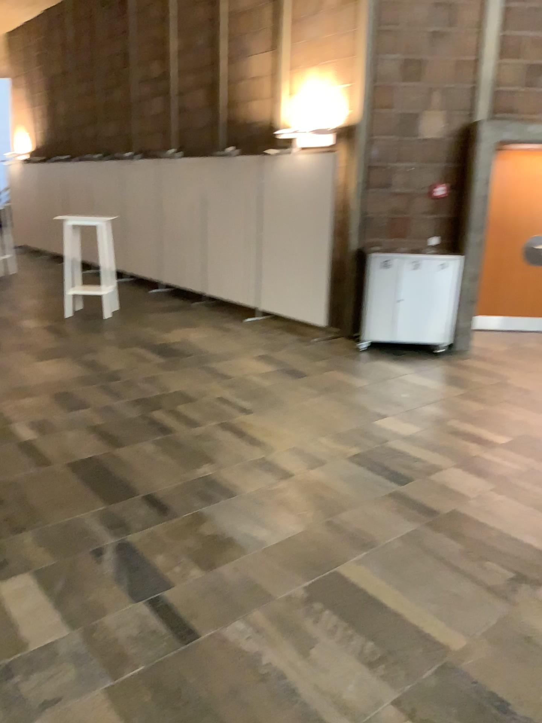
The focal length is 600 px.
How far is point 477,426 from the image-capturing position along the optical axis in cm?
420

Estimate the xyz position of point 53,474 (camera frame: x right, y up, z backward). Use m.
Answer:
(-1.20, -0.67, -3.32)

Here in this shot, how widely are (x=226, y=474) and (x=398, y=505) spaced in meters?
0.97

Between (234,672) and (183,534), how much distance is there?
0.87 metres

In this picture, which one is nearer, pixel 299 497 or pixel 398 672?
pixel 398 672

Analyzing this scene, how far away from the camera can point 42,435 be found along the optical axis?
3838 mm

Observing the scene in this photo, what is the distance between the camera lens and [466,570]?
2586 mm

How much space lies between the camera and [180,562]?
101 inches

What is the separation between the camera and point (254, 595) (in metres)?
2.38

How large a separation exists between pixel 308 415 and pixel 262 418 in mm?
335

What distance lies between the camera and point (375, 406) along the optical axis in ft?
14.9

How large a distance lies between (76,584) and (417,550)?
1.48m

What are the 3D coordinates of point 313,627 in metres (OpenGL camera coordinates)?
(0.16, -1.01, -2.22)

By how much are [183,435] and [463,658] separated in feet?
7.39

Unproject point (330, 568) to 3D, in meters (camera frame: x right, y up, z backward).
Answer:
(0.26, -0.92, -2.58)

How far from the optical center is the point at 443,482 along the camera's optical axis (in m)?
3.37

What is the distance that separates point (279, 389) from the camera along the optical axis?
4.83 meters

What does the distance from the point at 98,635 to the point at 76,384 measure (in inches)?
115

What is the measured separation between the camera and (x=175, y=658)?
6.72 ft
